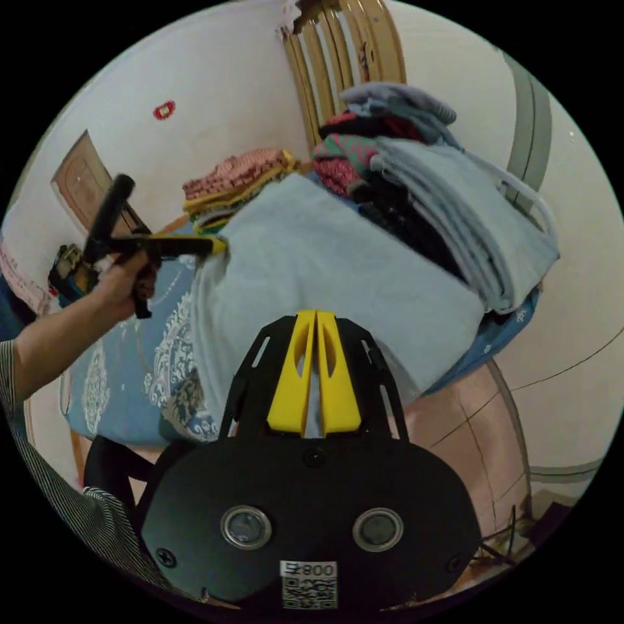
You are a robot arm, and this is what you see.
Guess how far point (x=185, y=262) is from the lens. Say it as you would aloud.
seventy-five centimetres
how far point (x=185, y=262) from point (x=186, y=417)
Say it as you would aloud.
seventy-one centimetres
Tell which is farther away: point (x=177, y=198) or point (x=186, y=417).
point (x=177, y=198)
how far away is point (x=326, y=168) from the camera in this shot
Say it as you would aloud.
sixty-two centimetres
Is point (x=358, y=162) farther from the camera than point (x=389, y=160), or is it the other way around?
point (x=358, y=162)
